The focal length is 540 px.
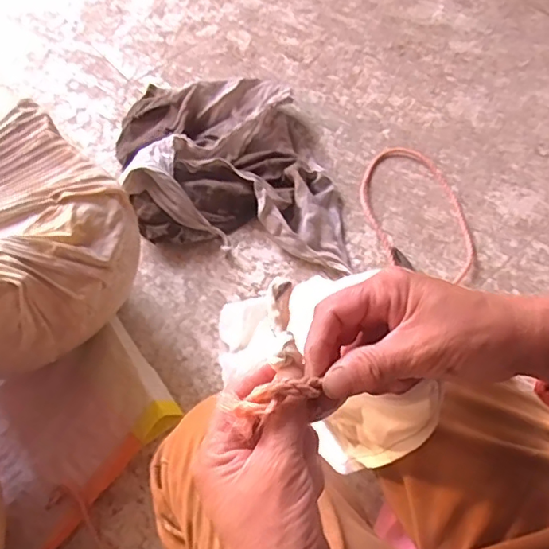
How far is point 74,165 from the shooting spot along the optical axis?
693 mm

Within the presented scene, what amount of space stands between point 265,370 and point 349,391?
0.047 meters

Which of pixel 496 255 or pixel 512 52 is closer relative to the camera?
pixel 496 255

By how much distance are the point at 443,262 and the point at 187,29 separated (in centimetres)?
83.4

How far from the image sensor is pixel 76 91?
118.7 cm

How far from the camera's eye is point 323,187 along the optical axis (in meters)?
0.976

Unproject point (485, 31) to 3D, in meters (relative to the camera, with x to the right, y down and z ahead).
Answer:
(0.470, -0.541, 1.192)

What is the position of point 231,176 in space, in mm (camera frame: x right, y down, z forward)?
(-77, -174, 950)

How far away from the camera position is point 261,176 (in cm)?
96.1

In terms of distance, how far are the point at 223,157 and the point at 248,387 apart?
0.755 metres

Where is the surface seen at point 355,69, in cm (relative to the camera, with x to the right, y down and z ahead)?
(17.3, -44.0, 115.0)

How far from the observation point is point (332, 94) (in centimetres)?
112.1

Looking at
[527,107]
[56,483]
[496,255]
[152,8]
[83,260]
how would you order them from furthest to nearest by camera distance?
1. [152,8]
2. [527,107]
3. [496,255]
4. [56,483]
5. [83,260]

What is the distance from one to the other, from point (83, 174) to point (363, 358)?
1.739ft

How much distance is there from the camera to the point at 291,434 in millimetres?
266

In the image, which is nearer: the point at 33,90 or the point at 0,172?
the point at 0,172

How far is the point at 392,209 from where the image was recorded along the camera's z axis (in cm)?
96.7

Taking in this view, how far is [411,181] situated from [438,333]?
77.1 cm

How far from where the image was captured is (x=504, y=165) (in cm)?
100.2

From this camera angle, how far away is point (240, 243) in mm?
943

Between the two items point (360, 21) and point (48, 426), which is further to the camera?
point (360, 21)

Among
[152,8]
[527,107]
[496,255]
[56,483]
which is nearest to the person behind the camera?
[56,483]

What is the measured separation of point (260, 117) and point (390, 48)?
1.268 feet
